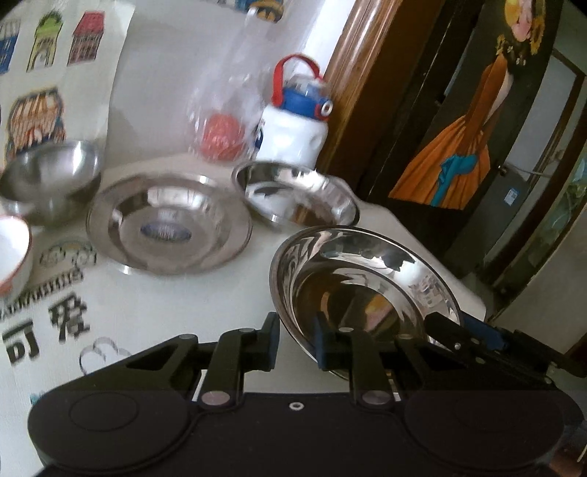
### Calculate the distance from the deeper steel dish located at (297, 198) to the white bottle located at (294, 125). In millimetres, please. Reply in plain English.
Between the deeper steel dish located at (297, 198) and the white bottle located at (294, 125), the distance is 113 mm.

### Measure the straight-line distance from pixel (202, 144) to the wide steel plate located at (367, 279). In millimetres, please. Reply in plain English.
Taking depth into account, pixel (202, 144) and the wide steel plate located at (367, 279) are 288 mm apart.

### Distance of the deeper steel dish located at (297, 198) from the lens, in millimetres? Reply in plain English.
From where the picture was taken, the deeper steel dish located at (297, 198) is about 357 mm away.

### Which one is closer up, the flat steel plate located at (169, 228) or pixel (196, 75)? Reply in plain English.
Of the flat steel plate located at (169, 228) and pixel (196, 75), the camera is closer to the flat steel plate located at (169, 228).

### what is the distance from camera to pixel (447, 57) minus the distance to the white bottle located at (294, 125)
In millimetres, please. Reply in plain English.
Along the optical axis, pixel (447, 57) is offset behind the white bottle located at (294, 125) by 114 mm.

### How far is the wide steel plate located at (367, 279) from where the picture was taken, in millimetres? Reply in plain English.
The estimated depth of the wide steel plate located at (367, 279) from the camera is 243 mm.

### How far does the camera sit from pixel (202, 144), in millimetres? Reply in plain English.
From where the picture was taken, pixel (202, 144) is about 353 mm away.

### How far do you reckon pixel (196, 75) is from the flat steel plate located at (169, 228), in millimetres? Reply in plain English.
Measured point to point, pixel (196, 75) and the flat steel plate located at (169, 228) are 233 mm apart.

